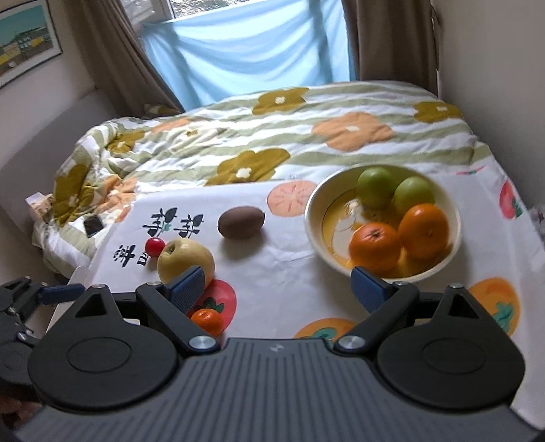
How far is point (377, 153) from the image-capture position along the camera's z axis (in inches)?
29.01

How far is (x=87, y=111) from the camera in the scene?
121.5 cm

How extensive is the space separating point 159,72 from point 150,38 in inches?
10.93

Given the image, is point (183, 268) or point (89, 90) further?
point (89, 90)

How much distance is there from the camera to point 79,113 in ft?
3.787

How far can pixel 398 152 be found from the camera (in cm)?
72.0

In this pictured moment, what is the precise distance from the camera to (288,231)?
0.348 meters

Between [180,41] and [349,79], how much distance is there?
114.5 cm

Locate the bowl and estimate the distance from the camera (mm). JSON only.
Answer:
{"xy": [313, 218], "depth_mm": 320}

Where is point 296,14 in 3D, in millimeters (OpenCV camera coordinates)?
(123, -1174, 1180)

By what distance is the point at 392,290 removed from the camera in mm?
94

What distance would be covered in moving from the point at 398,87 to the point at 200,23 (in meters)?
1.245

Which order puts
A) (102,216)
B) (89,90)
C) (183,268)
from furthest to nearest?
1. (89,90)
2. (102,216)
3. (183,268)

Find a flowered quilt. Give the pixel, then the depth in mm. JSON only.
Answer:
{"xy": [273, 136], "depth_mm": 919}

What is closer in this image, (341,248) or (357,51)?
(341,248)

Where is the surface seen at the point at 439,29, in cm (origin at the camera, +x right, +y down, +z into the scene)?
(86.2, -95.4, 86.5)

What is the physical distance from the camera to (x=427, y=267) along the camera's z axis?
24.7 cm

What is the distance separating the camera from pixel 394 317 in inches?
2.68

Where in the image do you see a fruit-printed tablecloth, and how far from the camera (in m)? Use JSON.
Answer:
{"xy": [290, 258], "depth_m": 0.315}

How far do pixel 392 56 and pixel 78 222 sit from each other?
178.6cm
